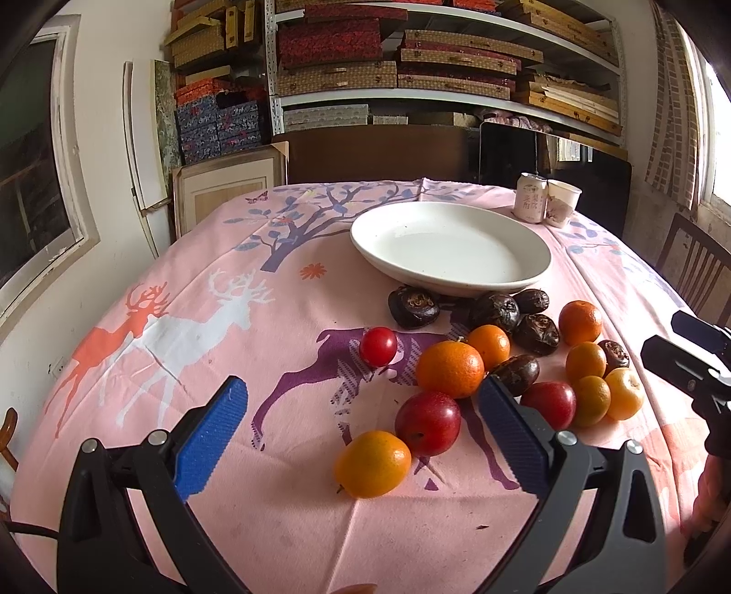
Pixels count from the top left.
Imagine looking back at the camera from the far side of the scene. Would the drink can seen at (529, 198) be on your right or left compared to the small red fruit seen at (378, 346)? Answer: left
Suppose a bug flipped the camera feed horizontally. Would the paper cup seen at (563, 202) then show up to the right or left of the small red fruit seen at (378, 346)? Answer: left
If the true camera distance of the small red fruit seen at (378, 346) were mistakenly recorded as the distance of the paper cup seen at (563, 202), would the recorded value for the paper cup seen at (563, 202) be too low or too high? Answer: too low
With +z pointing forward from the camera, does the drink can seen at (529, 198) have the greater z coordinate compared with the small red fruit seen at (378, 346)? Answer: yes
